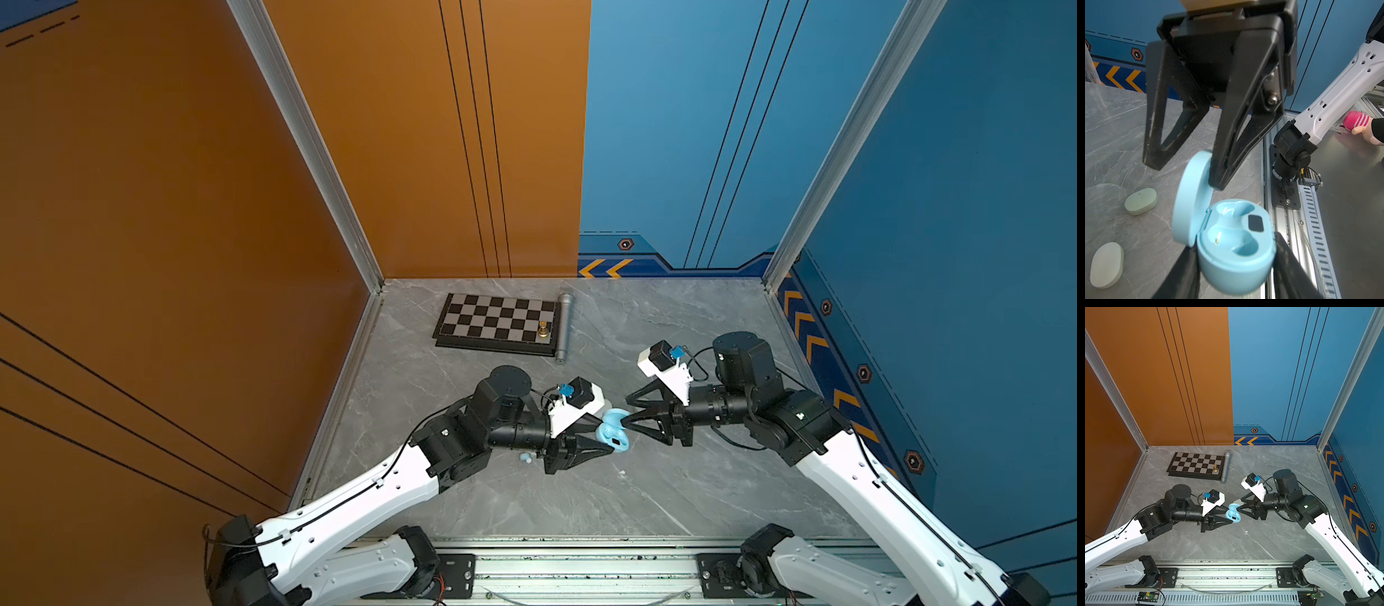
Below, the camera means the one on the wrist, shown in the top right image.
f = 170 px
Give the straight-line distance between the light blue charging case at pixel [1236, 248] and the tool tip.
1.5 cm.

